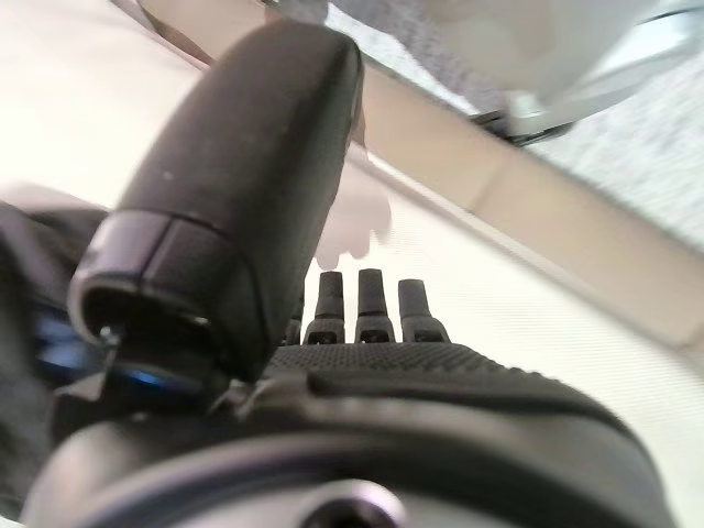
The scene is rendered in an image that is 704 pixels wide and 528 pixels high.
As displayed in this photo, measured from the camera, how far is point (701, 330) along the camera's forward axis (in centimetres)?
29.2

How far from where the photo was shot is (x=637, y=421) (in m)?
0.207

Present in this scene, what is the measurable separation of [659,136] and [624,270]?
26.9 centimetres

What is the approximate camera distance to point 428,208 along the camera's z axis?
0.299 meters

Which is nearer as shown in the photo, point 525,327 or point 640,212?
point 525,327

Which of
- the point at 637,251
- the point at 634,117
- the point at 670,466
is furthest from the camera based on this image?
the point at 634,117

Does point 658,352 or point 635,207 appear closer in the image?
point 658,352

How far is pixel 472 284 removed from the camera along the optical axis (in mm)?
251

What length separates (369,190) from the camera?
29.6 cm

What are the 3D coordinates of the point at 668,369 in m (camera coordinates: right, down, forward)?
(0.247, 0.077, 0.235)

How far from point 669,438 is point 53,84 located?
576 mm

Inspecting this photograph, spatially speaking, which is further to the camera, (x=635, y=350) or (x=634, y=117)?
(x=634, y=117)

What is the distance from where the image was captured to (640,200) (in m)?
0.450

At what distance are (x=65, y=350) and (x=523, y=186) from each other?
41.1cm

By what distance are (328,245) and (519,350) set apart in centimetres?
15.1

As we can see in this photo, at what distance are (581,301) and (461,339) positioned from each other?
0.374 feet

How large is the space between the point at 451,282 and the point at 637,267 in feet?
0.633

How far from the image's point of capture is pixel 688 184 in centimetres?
42.6

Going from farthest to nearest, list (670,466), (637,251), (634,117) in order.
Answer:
(634,117)
(637,251)
(670,466)

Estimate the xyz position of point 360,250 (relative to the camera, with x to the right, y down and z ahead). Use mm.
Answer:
(27, -9, 257)

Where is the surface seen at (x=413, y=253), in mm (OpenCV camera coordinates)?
(69, -7, 261)

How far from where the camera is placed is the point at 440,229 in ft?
0.919

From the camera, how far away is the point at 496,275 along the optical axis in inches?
10.19
